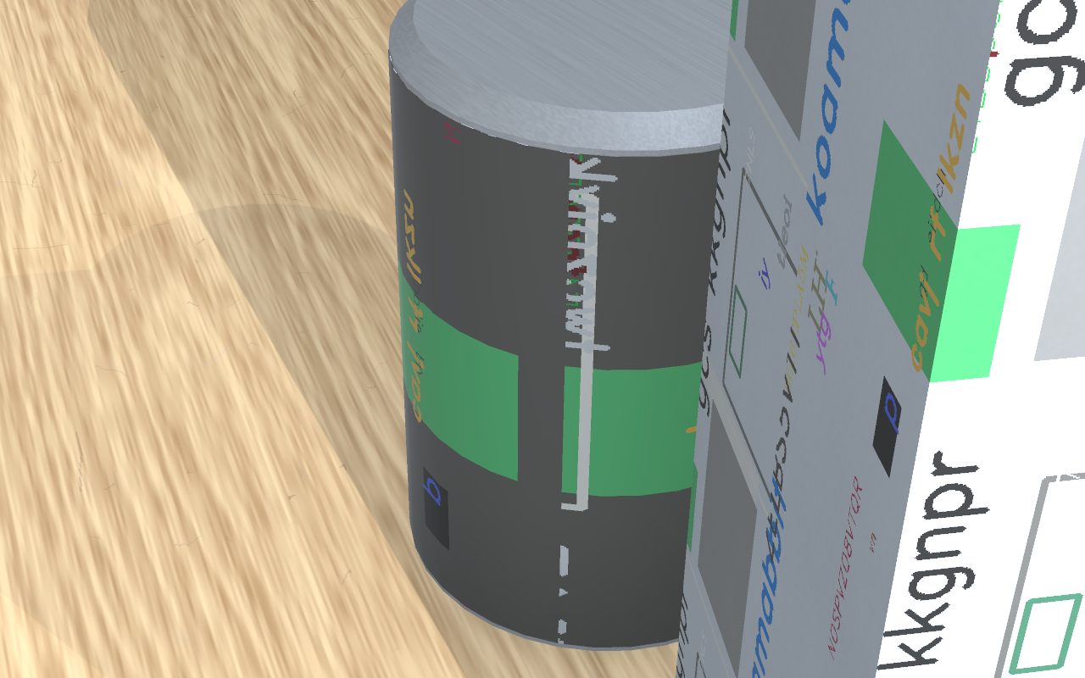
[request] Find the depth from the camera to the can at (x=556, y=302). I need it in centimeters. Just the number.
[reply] 25.9
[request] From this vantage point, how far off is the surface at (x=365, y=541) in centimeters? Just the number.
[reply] 33.1
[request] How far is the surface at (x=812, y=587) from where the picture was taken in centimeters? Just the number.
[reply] 18.4
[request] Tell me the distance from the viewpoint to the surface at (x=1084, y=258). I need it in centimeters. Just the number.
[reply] 13.9
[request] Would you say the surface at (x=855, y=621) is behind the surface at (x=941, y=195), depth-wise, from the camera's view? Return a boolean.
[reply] True
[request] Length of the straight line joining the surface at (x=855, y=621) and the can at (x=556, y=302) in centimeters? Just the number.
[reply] 10.0
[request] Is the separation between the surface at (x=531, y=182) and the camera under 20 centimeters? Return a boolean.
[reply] False
